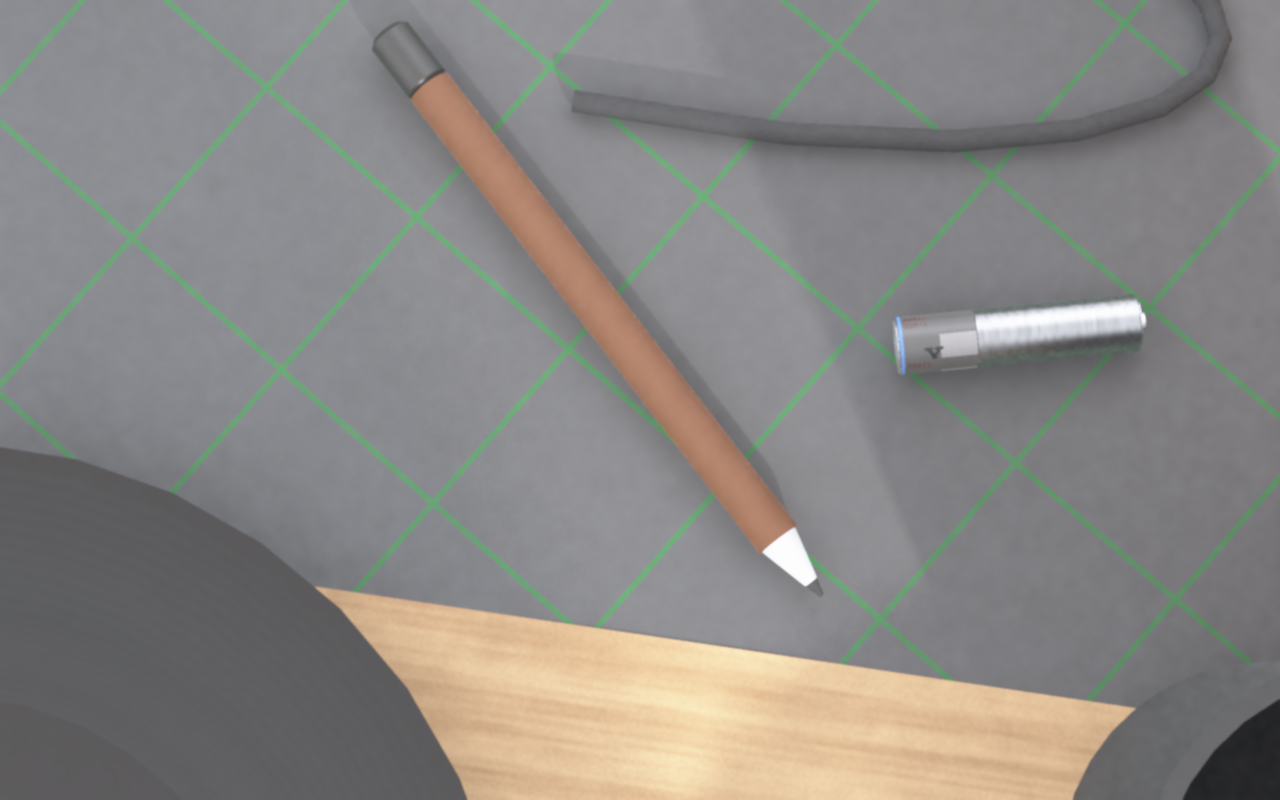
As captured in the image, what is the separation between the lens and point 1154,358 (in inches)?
19.67

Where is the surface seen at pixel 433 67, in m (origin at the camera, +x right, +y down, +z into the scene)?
(-0.038, -0.061, 0.503)

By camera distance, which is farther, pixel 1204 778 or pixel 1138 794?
pixel 1204 778

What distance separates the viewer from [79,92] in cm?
51.4

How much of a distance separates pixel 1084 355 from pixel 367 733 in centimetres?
14.5

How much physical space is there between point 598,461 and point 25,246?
0.377 feet

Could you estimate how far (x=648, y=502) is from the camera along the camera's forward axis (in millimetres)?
500

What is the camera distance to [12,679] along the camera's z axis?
496 mm

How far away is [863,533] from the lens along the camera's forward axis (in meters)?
0.498

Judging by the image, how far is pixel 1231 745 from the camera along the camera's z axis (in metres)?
0.487

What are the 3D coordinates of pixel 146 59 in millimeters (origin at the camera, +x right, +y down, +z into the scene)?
(-93, -64, 514)

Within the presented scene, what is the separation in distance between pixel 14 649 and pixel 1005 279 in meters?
0.193

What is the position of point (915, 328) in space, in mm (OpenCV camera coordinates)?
(50, -13, 492)

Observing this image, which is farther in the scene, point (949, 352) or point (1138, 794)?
point (949, 352)

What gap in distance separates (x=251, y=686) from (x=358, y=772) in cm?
2.5

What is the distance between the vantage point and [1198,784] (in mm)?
486

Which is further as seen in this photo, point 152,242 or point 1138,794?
point 152,242

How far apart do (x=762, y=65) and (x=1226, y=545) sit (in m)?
0.123

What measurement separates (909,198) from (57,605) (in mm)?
172

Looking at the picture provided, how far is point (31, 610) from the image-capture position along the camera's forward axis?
0.492 meters

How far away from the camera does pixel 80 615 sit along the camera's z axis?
491 mm
